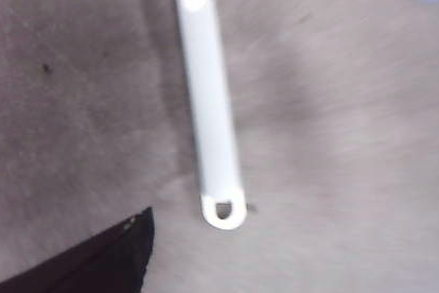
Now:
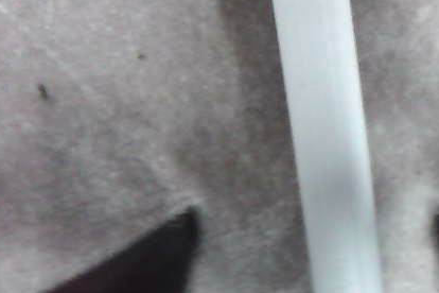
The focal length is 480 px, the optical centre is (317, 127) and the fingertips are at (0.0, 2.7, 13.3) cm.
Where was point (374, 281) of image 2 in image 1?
[233, 161]
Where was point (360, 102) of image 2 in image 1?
[222, 78]
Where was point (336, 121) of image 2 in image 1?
[213, 85]
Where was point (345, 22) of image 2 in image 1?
[215, 43]
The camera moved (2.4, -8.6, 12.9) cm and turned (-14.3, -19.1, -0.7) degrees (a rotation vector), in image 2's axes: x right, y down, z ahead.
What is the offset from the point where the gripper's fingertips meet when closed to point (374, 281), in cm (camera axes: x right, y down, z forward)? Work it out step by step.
In image 1: (233, 161)
Lens distortion: small
Corrected for the turn = (233, 161) rotated by (14.3, 19.1, 0.7) degrees = (396, 39)
Parallax in y = 39 − 281 = -242 px
Pixels from centre = 39 − 127 = -88 px
Depth = (focal length × move down − pixels from centre × move ahead) ÷ parallax = (480 × (-8.6) − (-88) × 12.9) ÷ (-242) = (-4128 − (-1135.2)) ÷ (-242) = -2992.8 ÷ (-242) = 12.4 cm
Right of the camera = (x − centre x) × depth ÷ focal length = (374 − 317) × 12.4 ÷ 480 = 1.5 cm
Down from the camera = (y − centre y) × depth ÷ focal length = (281 − 127) × 12.4 ÷ 480 = 4.0 cm
From the fingertips = (right, down, depth) − fingertips = (1.5, 4.0, 12.4) − (0.0, 2.7, 13.3) = (1.5, 1.3, -0.9) cm
Between the fingers? yes
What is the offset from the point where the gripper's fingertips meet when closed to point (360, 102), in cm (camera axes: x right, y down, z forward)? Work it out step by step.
In image 1: (222, 78)
Lens distortion: small
Corrected for the turn = (222, 78) rotated by (14.3, 19.1, 0.7) degrees = (385, -49)
Parallax in y = -49 − 102 = -151 px
Pixels from centre = -49 − 127 = -176 px
Depth = (focal length × move down − pixels from centre × move ahead) ÷ parallax = (480 × (-8.6) − (-176) × 12.9) ÷ (-151) = (-4128 − (-2270.4)) ÷ (-151) = -1857.6 ÷ (-151) = 12.3 cm
Right of the camera = (x − centre x) × depth ÷ focal length = (360 − 317) × 12.3 ÷ 480 = 1.1 cm
Down from the camera = (y − centre y) × depth ÷ focal length = (102 − 127) × 12.3 ÷ 480 = -0.6 cm
From the fingertips = (right, down, depth) − fingertips = (1.1, -0.6, 12.3) − (0.0, 2.7, 13.3) = (1.1, -3.3, -1.0) cm
Between the fingers? no
